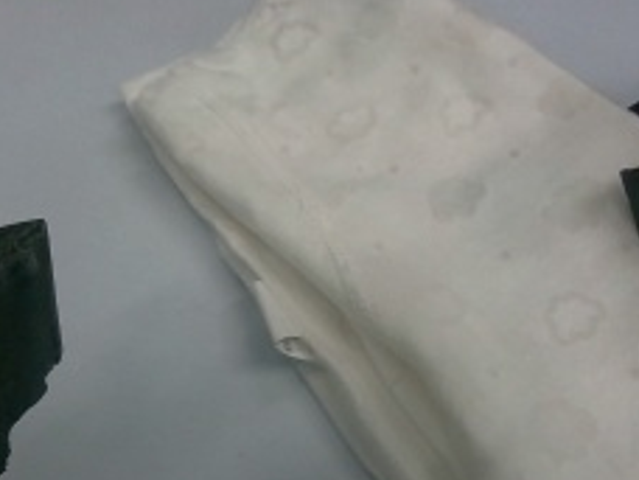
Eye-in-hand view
Q: Give an estimate of the distance between the spot at (242, 388) and the spot at (194, 15). Give it in cm. Roughly is fine. Spell it out.
A: eighteen centimetres
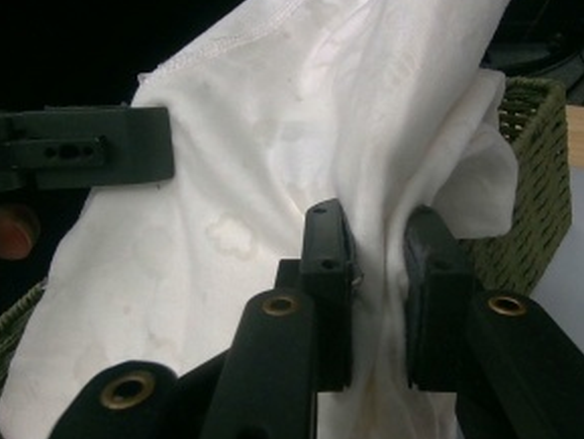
Q: Give an estimate of the distance between the spot at (447, 146) and the spot at (582, 268). Give it in cm. Roughly is fine. Spell it out.
A: twenty-five centimetres
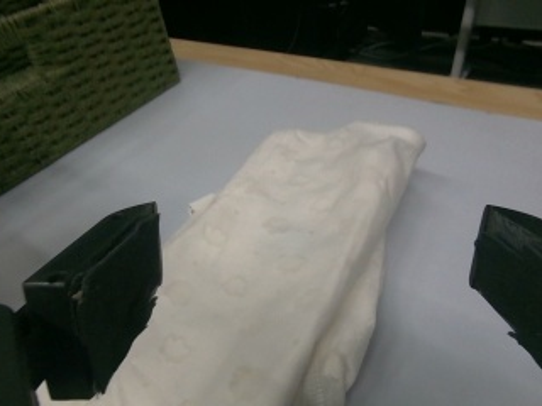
Q: Give an estimate of the distance between the spot at (280, 293) and the spot at (139, 264). Give it in cm. Roughly is fine. Spell it out.
A: twelve centimetres
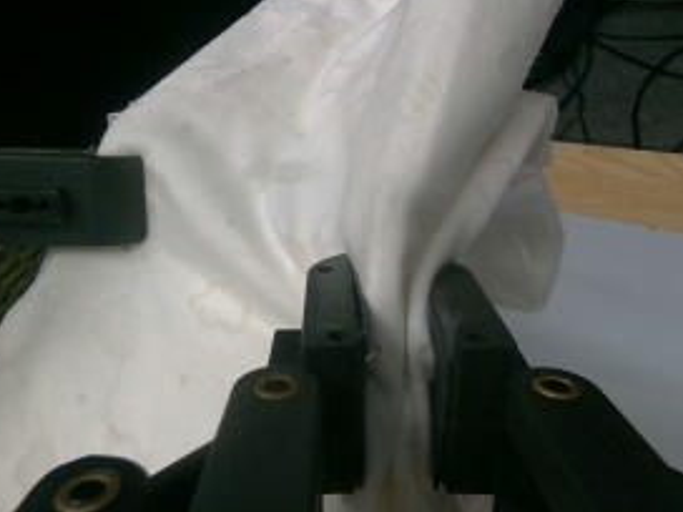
Q: Give an estimate of the distance between the spot at (418, 317) and the spot at (553, 410). Give it in cm. Roughly is fine. Spell it out.
A: three centimetres
